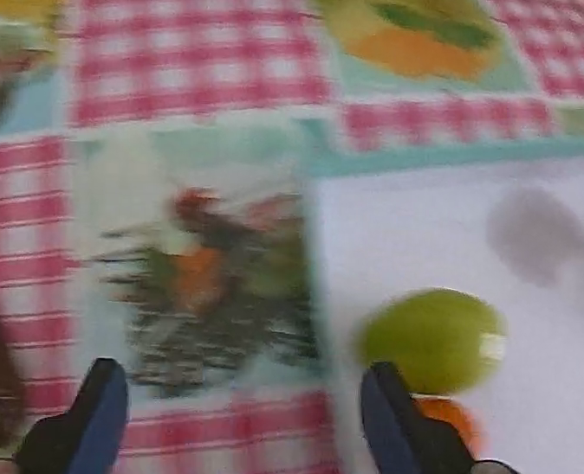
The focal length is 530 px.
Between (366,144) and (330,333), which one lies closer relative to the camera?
(330,333)

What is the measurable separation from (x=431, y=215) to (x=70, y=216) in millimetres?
156

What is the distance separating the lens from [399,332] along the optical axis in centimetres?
18.0

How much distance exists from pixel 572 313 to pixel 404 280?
8.7 centimetres

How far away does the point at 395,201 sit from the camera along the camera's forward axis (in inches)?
9.06

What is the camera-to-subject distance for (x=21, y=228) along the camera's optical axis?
205mm

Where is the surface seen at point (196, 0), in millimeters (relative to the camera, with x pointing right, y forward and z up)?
(-50, 265, 129)

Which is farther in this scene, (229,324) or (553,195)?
(553,195)

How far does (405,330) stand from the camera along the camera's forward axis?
0.588 ft

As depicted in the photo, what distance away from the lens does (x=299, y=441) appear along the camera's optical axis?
18.9cm

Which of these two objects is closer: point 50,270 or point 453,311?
point 453,311

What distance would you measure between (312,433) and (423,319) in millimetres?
60

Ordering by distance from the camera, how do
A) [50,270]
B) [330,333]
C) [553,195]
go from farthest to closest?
[553,195] → [50,270] → [330,333]

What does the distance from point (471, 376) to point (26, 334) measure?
0.169 m

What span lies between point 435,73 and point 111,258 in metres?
0.184

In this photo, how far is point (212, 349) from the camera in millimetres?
199

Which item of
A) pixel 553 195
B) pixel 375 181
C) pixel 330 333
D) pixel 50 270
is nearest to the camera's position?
pixel 330 333

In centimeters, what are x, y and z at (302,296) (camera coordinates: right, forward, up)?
(0.4, 21.3, -2.4)

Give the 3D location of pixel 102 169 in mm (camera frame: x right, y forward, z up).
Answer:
(-82, 219, 29)

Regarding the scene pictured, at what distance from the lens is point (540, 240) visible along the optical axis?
0.770 feet

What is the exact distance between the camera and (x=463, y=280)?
221mm

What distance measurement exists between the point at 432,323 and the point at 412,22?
181 mm

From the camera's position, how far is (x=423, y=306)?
18.2cm
